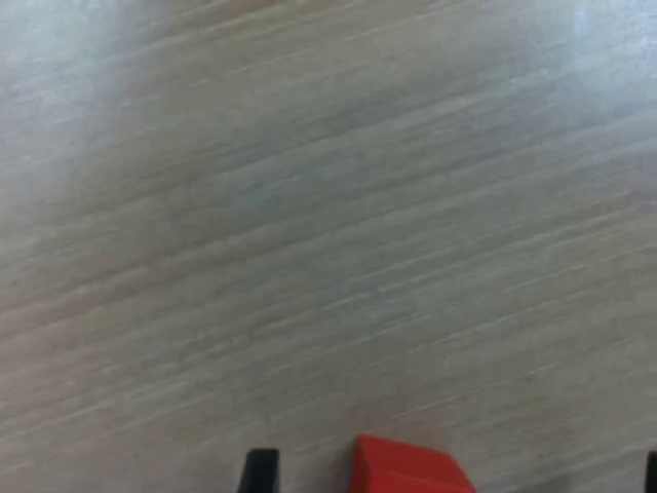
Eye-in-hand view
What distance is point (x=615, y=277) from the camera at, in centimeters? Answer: 17.0 centimeters
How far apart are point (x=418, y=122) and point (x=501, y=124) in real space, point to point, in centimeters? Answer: 2.2 centimeters
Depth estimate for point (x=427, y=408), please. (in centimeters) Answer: 16.9 centimeters
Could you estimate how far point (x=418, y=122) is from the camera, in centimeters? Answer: 16.7 centimeters
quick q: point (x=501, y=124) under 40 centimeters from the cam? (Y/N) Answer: Y
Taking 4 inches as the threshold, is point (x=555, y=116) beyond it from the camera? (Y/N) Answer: Y
